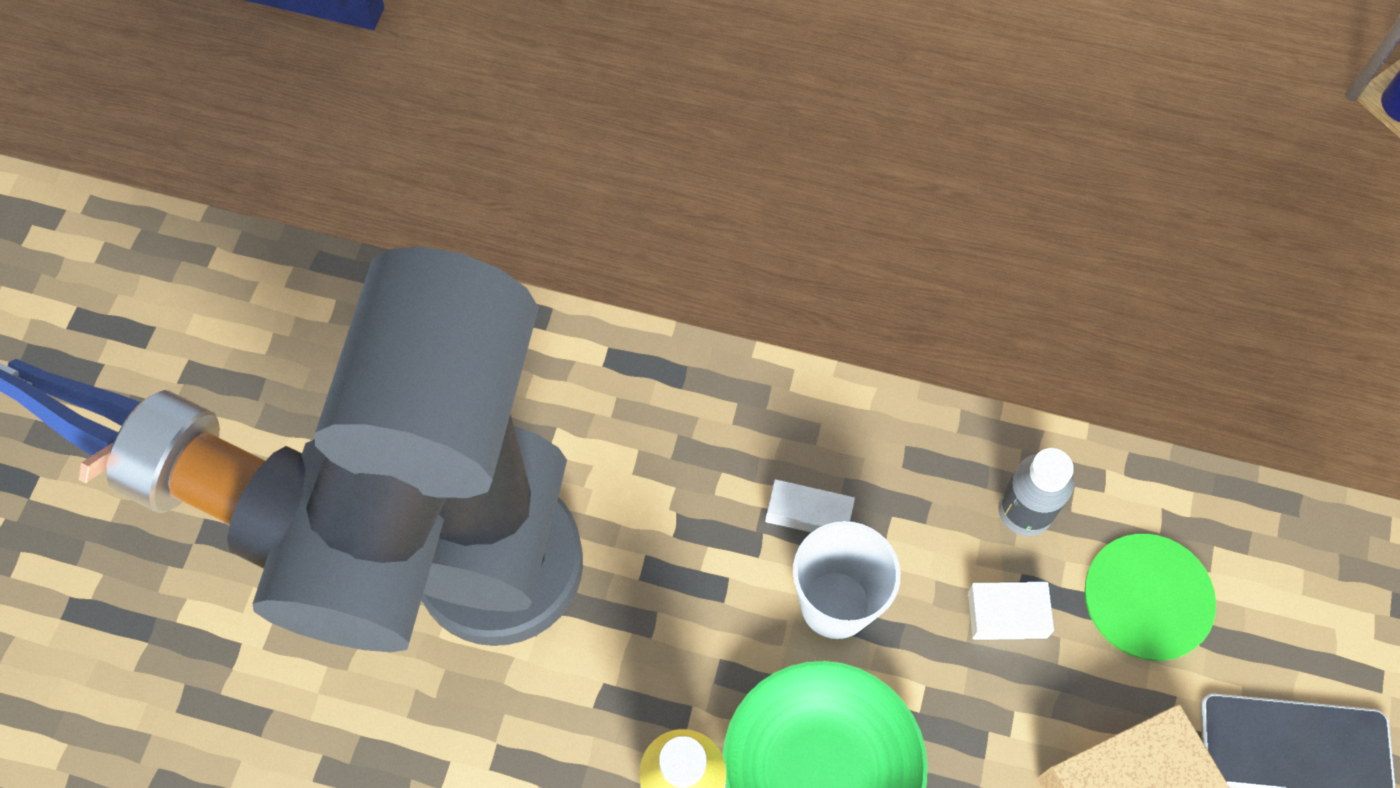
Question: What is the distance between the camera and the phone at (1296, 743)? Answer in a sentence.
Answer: The phone at (1296, 743) has a depth from the camera of 1115 mm.

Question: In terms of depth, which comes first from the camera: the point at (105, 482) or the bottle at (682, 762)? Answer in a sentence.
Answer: Of the point at (105, 482) and the bottle at (682, 762), the one in front from the camera's view is the bottle at (682, 762).

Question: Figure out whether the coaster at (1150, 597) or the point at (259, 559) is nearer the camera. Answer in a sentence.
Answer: Between the point at (259, 559) and the coaster at (1150, 597), the one more in the foreground is the point at (259, 559).

